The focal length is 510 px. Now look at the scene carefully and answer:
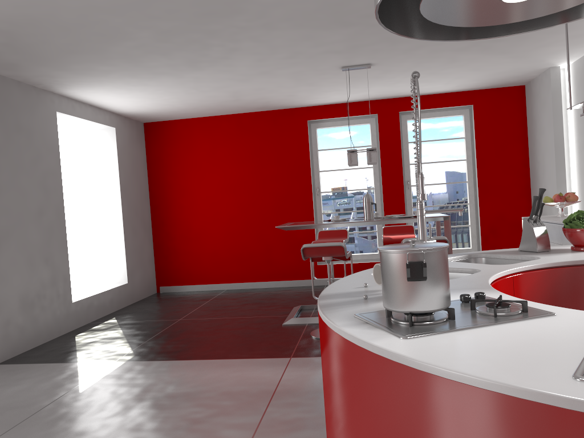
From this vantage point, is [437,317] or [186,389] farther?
[186,389]

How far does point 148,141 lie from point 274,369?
4992 millimetres

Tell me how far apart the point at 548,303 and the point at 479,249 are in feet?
16.8

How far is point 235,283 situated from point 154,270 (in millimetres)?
1277

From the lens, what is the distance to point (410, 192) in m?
7.24

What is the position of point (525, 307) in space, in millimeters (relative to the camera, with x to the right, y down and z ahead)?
(624, 236, 1352)

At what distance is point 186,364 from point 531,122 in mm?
5388

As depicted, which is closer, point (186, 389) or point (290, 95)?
point (186, 389)

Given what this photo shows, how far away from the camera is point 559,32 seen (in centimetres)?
461

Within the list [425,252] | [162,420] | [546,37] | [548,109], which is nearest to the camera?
[425,252]

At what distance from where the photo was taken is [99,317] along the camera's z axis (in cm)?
610

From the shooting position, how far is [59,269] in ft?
17.6

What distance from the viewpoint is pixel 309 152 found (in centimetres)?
735

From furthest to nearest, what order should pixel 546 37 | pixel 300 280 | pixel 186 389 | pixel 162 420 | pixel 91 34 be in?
1. pixel 300 280
2. pixel 546 37
3. pixel 91 34
4. pixel 186 389
5. pixel 162 420

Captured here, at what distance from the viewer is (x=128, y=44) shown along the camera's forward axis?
13.4 feet

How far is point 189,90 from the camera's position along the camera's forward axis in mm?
5844

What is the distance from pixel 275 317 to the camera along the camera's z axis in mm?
5492

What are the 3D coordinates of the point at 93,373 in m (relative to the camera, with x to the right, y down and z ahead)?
(-1.56, 1.21, 3.97)

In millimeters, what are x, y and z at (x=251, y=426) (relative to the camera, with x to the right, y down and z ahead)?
(-226, 1154, 2807)

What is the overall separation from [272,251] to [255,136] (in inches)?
67.4

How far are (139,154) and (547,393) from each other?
726 centimetres

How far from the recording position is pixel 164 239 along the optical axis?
7.71 meters

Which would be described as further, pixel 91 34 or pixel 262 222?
pixel 262 222
